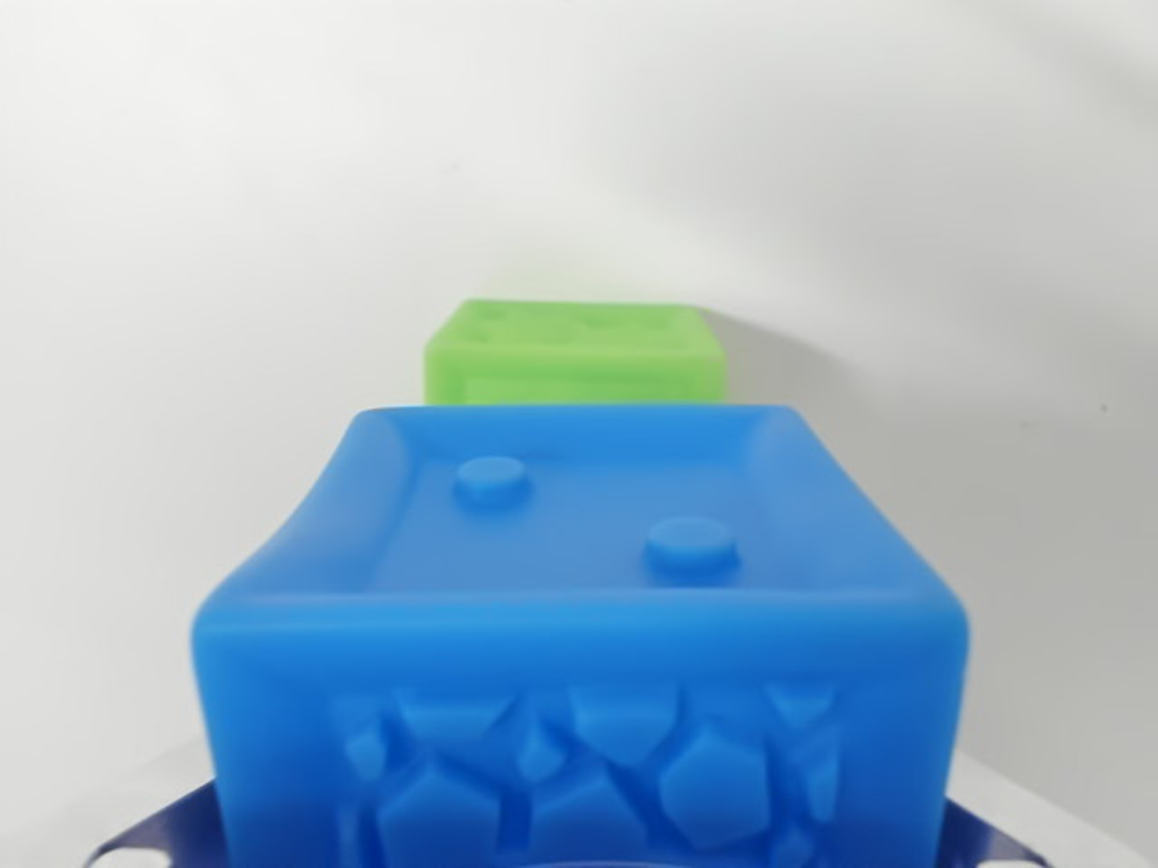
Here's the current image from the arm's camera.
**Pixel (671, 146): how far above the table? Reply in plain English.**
Measured up from the table, pixel (671, 146) is at 0.0 cm.

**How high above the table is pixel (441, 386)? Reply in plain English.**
Measured up from the table, pixel (441, 386) is at 5.1 cm.

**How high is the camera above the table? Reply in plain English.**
The lens's height over the table is 20.9 cm.

